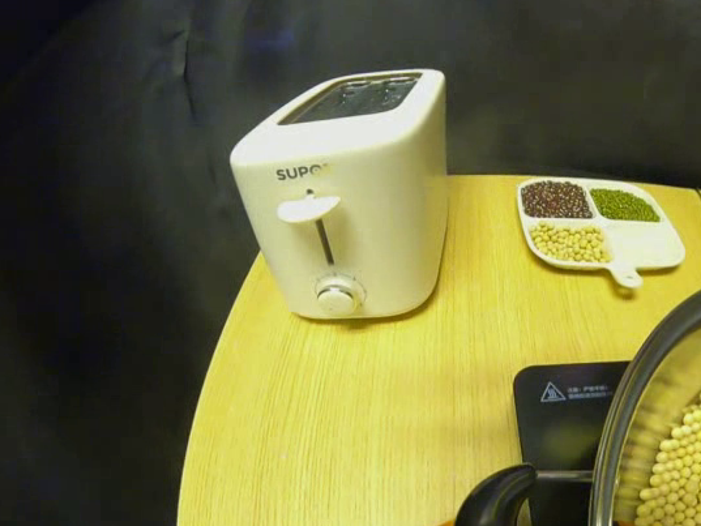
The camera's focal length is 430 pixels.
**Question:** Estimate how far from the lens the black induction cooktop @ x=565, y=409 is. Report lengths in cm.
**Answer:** 17.1 centimetres

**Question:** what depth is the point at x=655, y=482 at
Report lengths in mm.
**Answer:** 118 millimetres

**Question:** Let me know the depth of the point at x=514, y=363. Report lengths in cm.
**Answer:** 25.3 centimetres

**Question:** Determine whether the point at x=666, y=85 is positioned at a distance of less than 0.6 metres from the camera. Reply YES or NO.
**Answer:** YES

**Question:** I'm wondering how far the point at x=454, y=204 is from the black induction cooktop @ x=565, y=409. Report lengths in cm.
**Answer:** 28.9 centimetres

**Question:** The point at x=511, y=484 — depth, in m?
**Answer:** 0.105 metres

